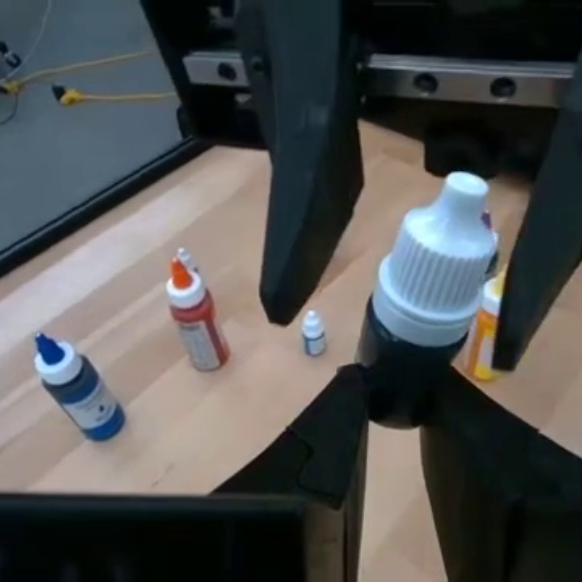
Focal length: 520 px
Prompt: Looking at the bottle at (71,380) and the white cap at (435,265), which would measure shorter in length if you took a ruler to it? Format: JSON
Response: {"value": "white cap"}

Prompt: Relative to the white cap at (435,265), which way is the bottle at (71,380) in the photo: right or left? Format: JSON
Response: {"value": "left"}

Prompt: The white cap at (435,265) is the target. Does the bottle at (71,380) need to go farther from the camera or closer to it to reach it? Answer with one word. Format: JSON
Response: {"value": "closer"}

